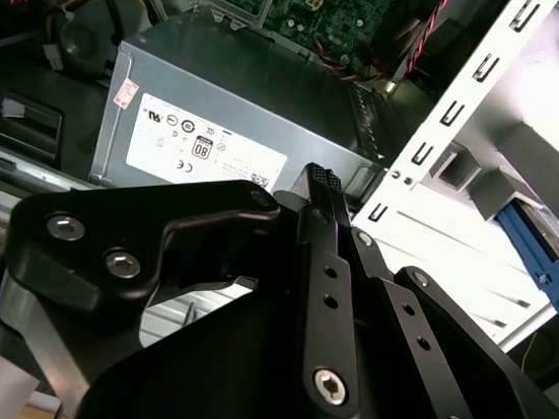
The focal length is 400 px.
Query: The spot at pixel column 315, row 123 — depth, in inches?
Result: I'd estimate 8.4 in.
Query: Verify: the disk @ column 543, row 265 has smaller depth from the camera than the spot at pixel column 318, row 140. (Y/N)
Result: N
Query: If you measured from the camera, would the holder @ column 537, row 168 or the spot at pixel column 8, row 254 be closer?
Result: The spot at pixel column 8, row 254 is nearer the lens.
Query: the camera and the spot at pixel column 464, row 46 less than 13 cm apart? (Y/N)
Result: N
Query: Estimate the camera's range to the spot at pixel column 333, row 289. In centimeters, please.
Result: 8.8 cm or so.
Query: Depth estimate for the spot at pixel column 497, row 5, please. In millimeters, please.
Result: 158 mm.
